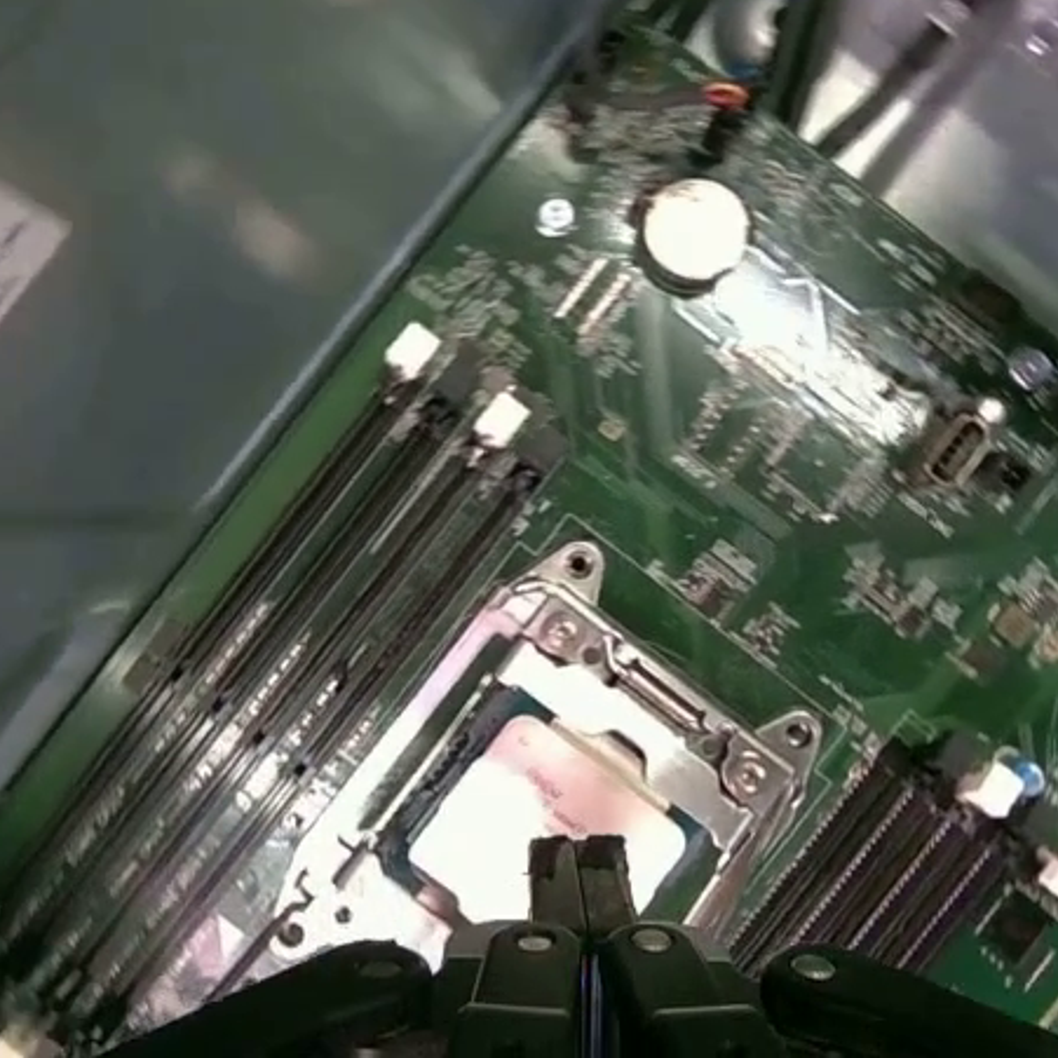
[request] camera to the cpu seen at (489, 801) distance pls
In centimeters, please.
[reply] 18.0
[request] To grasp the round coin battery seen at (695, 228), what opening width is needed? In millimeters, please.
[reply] 21
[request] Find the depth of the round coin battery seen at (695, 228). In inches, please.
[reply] 7.2
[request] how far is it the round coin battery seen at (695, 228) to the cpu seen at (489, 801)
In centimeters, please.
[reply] 11.9
